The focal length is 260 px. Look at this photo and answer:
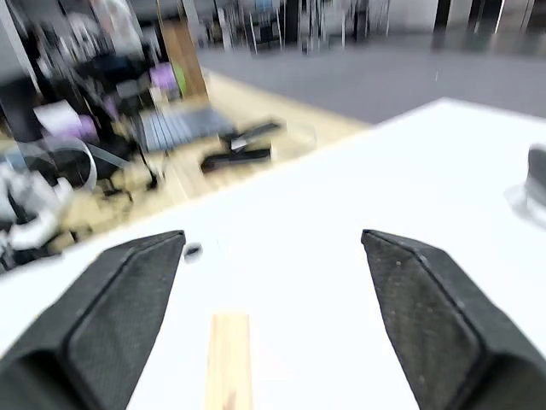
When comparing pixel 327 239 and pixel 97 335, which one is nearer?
pixel 97 335

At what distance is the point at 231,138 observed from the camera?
63.0cm

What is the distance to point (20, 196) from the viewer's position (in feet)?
1.383

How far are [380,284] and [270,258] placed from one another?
243 millimetres

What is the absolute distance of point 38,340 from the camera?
1.87 inches

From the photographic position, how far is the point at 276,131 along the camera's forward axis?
2.098 feet

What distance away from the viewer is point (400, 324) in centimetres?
7.4

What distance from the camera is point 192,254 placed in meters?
0.353

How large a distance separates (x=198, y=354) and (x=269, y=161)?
15.00 inches

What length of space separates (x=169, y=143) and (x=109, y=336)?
2.277 ft

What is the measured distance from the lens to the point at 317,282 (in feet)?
0.949

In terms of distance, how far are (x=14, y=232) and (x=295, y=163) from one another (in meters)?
0.481

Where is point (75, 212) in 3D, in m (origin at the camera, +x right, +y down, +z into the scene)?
(-0.373, -0.016, 0.491)

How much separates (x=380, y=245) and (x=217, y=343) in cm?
21.0

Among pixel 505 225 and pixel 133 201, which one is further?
pixel 133 201

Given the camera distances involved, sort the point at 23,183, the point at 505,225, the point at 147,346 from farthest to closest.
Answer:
the point at 23,183 → the point at 505,225 → the point at 147,346

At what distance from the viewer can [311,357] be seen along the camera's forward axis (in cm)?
23.1

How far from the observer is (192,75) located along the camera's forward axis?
1071 mm

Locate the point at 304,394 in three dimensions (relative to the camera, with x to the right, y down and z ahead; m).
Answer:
(0.025, 0.141, 0.210)

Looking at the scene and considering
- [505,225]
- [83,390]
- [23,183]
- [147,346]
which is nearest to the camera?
[83,390]

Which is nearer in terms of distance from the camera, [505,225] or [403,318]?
[403,318]

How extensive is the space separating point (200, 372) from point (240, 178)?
34.2cm

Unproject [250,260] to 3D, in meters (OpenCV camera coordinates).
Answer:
(-0.028, 0.051, 0.328)
